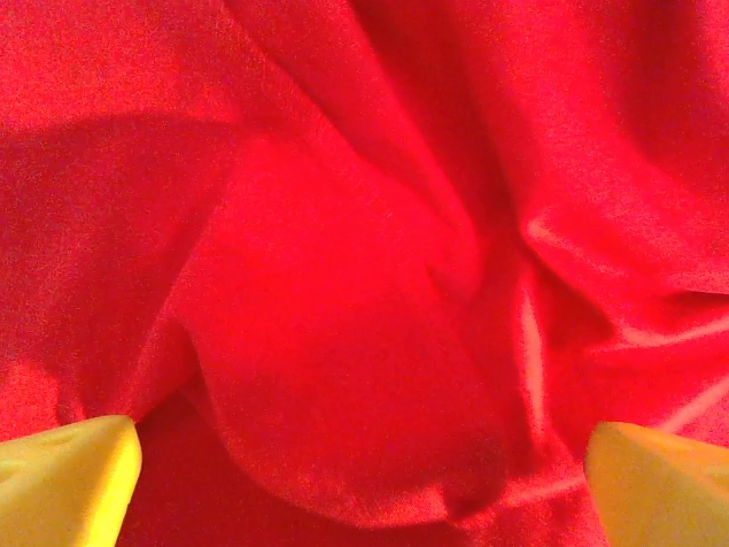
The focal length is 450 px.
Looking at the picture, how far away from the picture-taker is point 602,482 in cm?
9.0

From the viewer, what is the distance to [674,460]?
7.4cm

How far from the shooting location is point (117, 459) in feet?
0.284

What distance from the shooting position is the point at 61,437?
0.080 meters

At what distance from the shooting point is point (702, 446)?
7.9 cm

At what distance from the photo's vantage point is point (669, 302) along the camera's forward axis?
0.390 feet

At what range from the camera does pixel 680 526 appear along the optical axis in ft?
0.225

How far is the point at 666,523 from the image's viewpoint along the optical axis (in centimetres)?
7.2

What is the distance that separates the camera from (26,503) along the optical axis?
0.211ft
